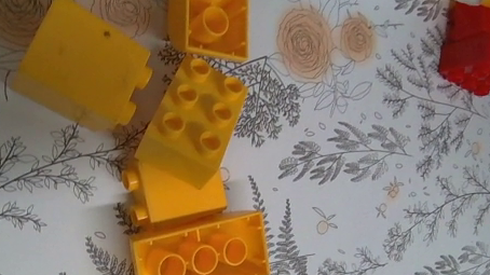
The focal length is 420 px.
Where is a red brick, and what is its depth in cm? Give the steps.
Position in the image: (486, 44)
Opposite edges: (480, 95), (489, 7)
Size in the image = √((489 - 480)² + (95 - 7)²) = 88 px
Real size ≈ 5.8 cm
Distance = focal length · real size / size in the image = 420 · 5.8 / 88 = 27.7 cm
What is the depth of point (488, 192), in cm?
31.8
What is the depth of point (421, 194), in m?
0.282
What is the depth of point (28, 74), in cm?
14.0
